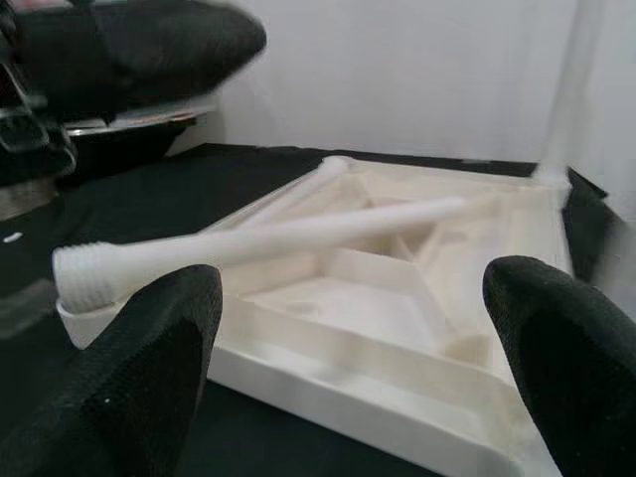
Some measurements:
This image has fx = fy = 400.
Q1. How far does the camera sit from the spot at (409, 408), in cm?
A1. approximately 18.5 cm

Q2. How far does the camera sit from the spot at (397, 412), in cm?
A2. approximately 18.3 cm

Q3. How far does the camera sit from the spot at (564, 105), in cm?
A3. approximately 48.8 cm

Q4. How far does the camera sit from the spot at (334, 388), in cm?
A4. approximately 19.8 cm

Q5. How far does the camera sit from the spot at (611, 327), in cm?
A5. approximately 6.4 cm

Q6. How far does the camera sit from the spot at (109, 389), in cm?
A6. approximately 5.8 cm

